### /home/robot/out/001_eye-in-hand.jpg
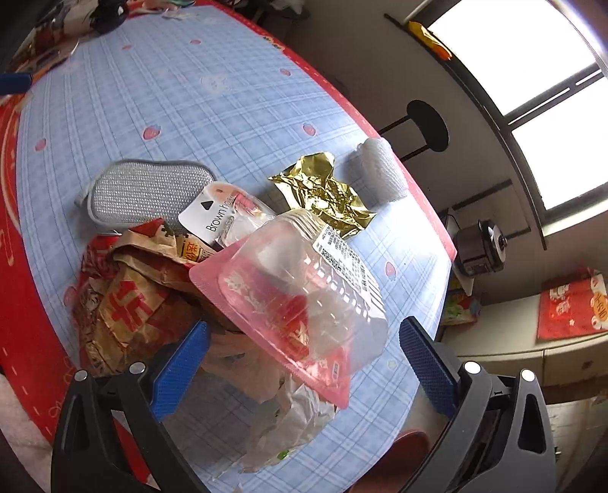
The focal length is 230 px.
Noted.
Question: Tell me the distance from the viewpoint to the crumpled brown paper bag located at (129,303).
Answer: The camera is 10.2 cm from the crumpled brown paper bag located at (129,303).

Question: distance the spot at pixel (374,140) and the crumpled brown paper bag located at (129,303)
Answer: Straight line: 40.0 cm.

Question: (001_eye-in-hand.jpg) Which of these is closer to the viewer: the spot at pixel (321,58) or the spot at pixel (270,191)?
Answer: The spot at pixel (270,191), by the look of it.

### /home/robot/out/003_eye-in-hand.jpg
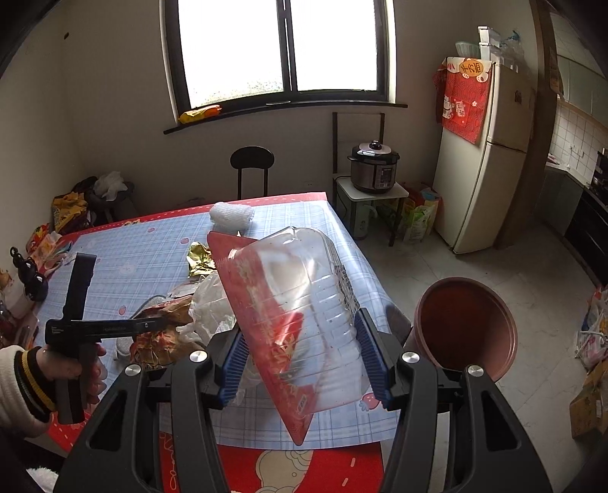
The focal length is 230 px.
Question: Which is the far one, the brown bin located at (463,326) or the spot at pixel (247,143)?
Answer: The spot at pixel (247,143) is further.

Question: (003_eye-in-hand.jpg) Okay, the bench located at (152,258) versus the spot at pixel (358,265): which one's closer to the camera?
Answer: The spot at pixel (358,265) is closest.

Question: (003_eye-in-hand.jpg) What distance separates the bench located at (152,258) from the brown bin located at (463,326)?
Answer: That's roughly 82.8 cm.

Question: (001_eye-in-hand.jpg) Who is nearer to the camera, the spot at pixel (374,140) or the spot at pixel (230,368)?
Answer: The spot at pixel (230,368) is the nearer one.

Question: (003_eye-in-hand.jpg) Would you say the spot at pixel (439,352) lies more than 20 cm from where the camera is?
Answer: yep

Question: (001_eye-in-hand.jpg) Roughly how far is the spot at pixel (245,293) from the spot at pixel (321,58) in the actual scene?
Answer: Approximately 141.0 cm.

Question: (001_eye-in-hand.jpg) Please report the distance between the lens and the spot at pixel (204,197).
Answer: Depth: 21.8 cm.

